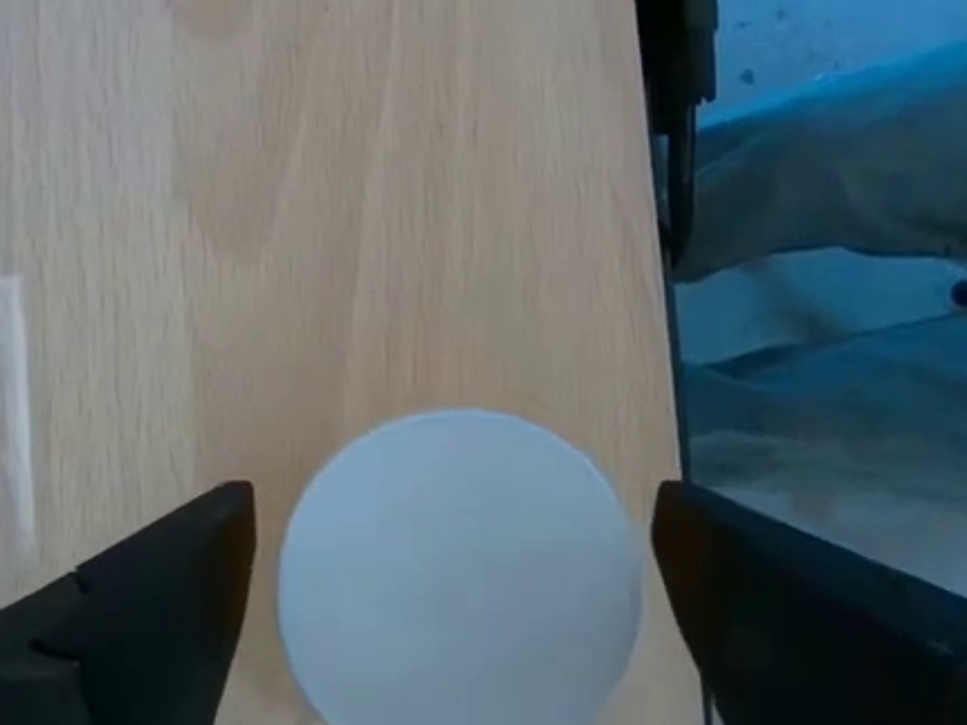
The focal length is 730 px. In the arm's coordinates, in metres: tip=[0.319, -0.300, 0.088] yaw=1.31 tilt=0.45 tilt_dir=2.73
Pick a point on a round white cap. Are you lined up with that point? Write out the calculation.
Round white cap: pixel (458, 593)
Going straight down, the gripper lands at: (450, 522)
Offset right in the image ~ -0.002 m
Offset up in the image ~ -0.007 m
Image right, in the arm's axes = (cos(yaw), sin(yaw)) = (cos(1.31), sin(1.31)) = (0.258, 0.966)
Image up, in the arm's axes = (-sin(yaw), cos(yaw)) = (-0.966, 0.258)
Move = offset right * image right + offset up * image up = -0.002 * (0.258, 0.966) + (-0.007) * (-0.966, 0.258) = (0.006, -0.004) m
Goal = tip + move = (0.319, -0.300) + (0.006, -0.004) = (0.325, -0.304) m
Length of the move = sqrt(0.006**2 + (-0.004)**2) = 0.007 m
Lined up (within 0.02 m)? 0.007 < 0.02, so yes
